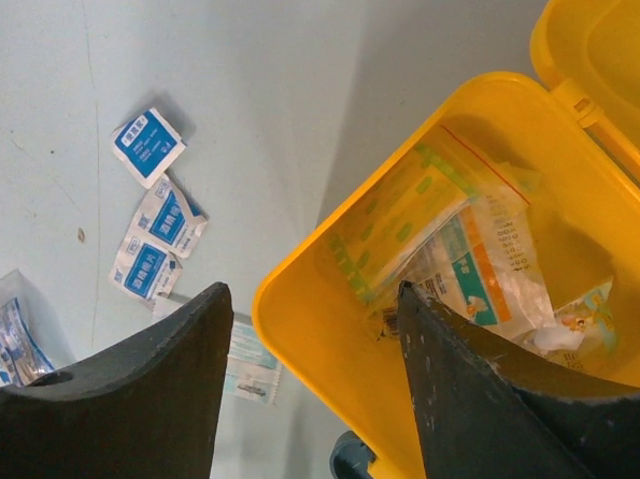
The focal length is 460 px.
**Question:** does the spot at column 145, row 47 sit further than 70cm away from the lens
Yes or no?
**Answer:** no

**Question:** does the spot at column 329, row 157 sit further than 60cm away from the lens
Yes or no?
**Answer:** no

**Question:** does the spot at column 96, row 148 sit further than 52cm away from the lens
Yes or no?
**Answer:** no

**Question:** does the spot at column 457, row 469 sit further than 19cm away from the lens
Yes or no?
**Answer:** no

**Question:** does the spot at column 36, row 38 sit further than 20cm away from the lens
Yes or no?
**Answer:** yes

